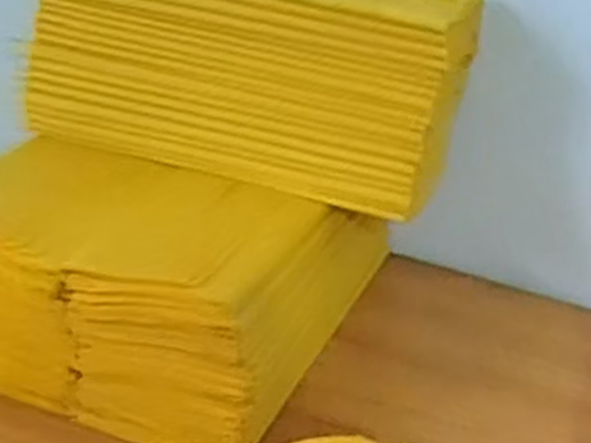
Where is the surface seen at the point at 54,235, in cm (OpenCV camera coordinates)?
(-16.4, 1.0, 65.7)

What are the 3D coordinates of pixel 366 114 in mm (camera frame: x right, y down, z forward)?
(50, -75, 693)

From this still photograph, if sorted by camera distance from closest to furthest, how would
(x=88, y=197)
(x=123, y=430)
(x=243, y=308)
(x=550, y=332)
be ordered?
(x=243, y=308) → (x=123, y=430) → (x=88, y=197) → (x=550, y=332)

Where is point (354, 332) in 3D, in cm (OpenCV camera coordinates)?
(4.6, 8.7, 75.5)

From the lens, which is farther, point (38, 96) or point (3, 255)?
point (38, 96)

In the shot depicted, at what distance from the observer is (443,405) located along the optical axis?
2.286 feet

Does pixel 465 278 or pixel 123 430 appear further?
pixel 465 278

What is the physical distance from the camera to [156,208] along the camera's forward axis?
698 millimetres

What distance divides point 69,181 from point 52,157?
39 millimetres

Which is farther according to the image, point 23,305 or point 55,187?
point 55,187

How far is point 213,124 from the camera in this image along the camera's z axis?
2.448 feet

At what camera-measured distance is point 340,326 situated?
757mm

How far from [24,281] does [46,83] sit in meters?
0.212

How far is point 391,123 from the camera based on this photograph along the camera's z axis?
0.684m

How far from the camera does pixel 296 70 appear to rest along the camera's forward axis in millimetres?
715

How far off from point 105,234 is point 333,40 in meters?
0.210

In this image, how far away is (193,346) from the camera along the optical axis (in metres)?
0.584

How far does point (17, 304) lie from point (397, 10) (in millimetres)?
319

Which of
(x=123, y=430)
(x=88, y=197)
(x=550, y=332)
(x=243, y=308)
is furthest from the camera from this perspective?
(x=550, y=332)

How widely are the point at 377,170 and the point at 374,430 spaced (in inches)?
7.21

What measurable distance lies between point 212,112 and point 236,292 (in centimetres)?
21.3

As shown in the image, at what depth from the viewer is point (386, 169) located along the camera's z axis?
2.259ft

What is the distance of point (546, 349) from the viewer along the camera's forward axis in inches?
30.05
